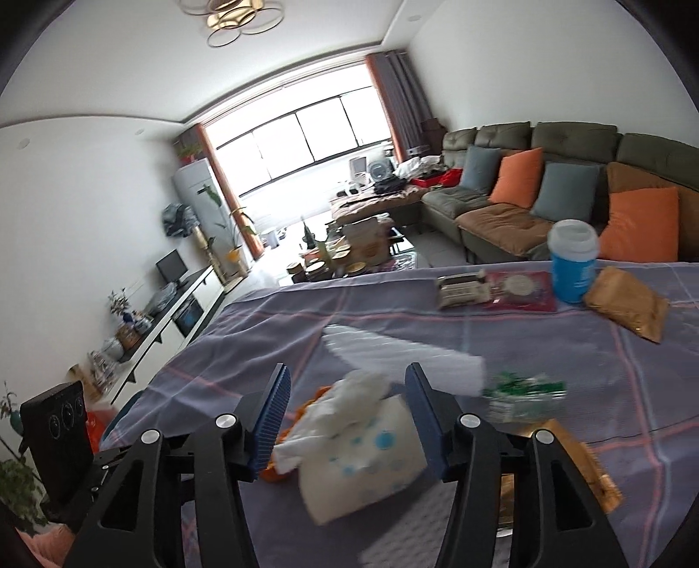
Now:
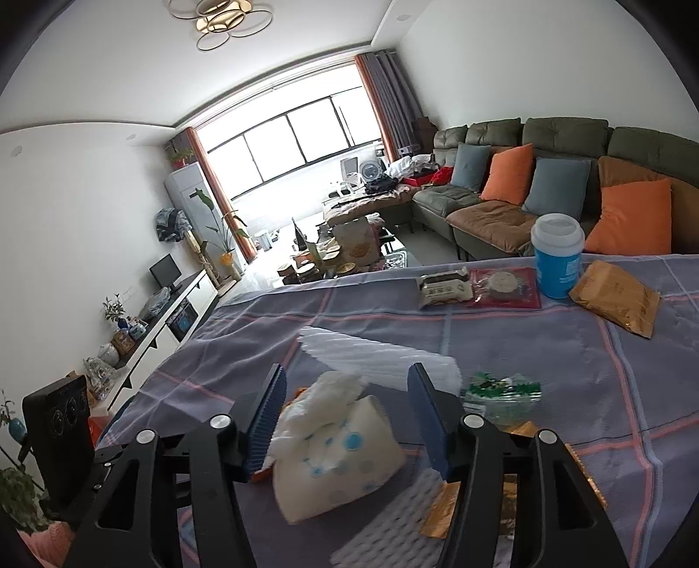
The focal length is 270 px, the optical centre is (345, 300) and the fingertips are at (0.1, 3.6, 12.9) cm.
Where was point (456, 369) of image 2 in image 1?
[482, 369]
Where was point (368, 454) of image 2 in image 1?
[400, 453]
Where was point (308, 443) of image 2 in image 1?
[335, 442]
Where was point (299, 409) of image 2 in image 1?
[327, 408]
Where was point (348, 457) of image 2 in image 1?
[380, 456]
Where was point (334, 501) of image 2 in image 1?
[363, 500]
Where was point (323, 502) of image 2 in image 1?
[352, 502]
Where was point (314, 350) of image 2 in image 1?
[341, 348]
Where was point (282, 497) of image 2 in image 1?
[310, 498]
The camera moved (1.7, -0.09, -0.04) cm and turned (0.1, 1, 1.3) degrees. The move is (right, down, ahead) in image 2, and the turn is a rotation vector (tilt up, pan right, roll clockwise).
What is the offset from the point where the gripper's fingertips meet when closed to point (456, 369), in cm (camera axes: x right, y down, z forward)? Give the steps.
Match in image 1: (482, 369)
Lens distortion: too large to triangulate
Estimated depth ≈ 14.4 cm
Right of the camera ≈ 6.5 cm
Down from the camera ≈ 4.0 cm
From the fingertips = (right, down, depth) − fingertips = (6.5, 4.0, 14.4) − (0.1, 3.6, 12.9) = (6.4, 0.4, 1.5) cm
Between the fingers? no
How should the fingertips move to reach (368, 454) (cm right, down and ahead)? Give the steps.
Match in image 1: (400, 453)
Lens distortion: too large to triangulate
Estimated depth ≈ 12.9 cm
Right of the camera ≈ 1.3 cm
Down from the camera ≈ 8.3 cm
From the fingertips = (right, down, depth) − fingertips = (1.3, 8.3, 12.9) − (0.1, 3.6, 12.9) = (1.2, 4.7, 0.0) cm
Between the fingers? no
